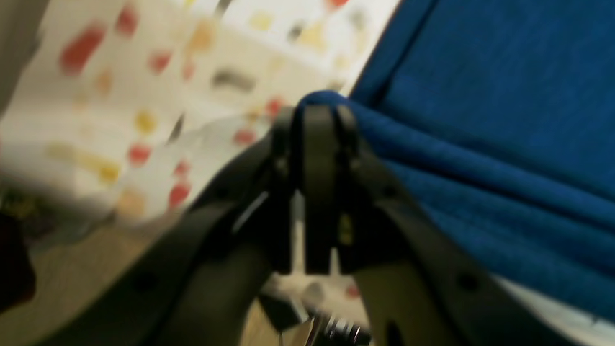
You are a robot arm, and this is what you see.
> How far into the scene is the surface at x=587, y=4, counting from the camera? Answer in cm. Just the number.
19
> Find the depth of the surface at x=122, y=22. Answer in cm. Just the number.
16
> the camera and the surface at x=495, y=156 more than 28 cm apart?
no
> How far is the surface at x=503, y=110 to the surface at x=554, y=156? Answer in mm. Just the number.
37
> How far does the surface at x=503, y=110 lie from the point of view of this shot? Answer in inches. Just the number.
8
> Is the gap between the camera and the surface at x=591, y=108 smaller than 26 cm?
yes
